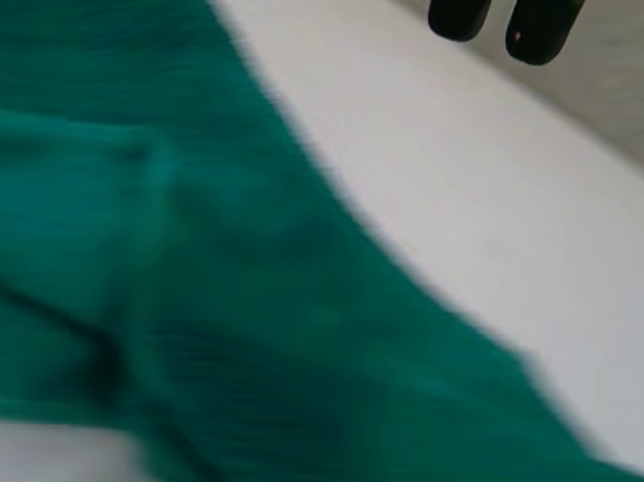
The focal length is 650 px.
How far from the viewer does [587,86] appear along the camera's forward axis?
2.179ft

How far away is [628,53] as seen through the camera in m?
0.634

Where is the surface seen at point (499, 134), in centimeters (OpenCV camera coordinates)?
(15.6, -9.5, 57.8)

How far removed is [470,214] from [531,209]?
0.221ft

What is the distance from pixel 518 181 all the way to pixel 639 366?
0.168 metres

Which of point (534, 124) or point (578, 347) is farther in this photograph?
point (534, 124)

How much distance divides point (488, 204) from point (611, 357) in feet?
0.424

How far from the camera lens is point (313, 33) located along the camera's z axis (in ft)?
1.856

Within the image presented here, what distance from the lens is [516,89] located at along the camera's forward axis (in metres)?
0.686

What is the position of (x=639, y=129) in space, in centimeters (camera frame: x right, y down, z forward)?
(31.2, -11.1, 65.2)

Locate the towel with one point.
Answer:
(249, 336)

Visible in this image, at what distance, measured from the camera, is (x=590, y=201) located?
550 millimetres

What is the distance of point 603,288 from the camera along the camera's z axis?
458 mm

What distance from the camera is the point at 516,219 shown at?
0.476m

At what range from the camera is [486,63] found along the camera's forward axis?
0.706 meters

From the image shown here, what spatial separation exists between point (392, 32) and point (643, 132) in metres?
0.264

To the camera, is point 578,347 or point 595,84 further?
point 595,84
